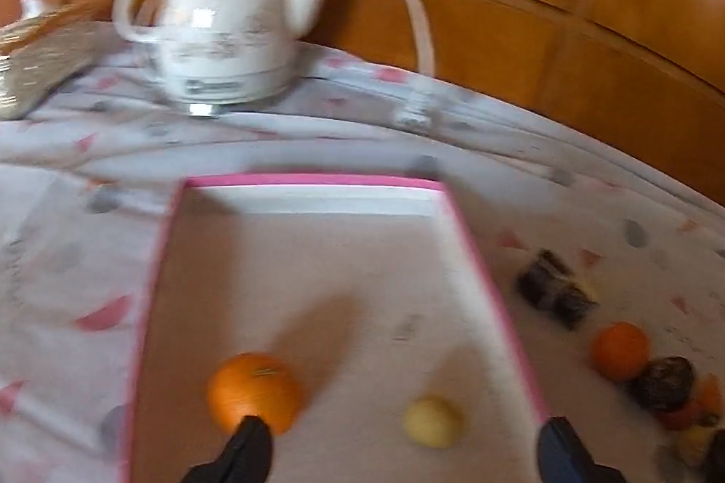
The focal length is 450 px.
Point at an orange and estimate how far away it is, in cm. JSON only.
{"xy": [253, 384], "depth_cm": 18.3}
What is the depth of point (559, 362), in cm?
28.2
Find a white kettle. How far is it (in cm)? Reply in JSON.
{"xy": [232, 17], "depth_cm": 33.4}
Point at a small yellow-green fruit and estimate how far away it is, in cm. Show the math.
Pixel: (434, 423)
Edges: (403, 422), (463, 422)
Size in pixels = 463 - 403 = 60 px
True size ≈ 2.9 cm
Depth = focal length · true size / size in pixels = 450 · 2.9 / 60 = 21.8 cm
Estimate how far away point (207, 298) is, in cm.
24.7
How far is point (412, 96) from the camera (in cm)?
48.3
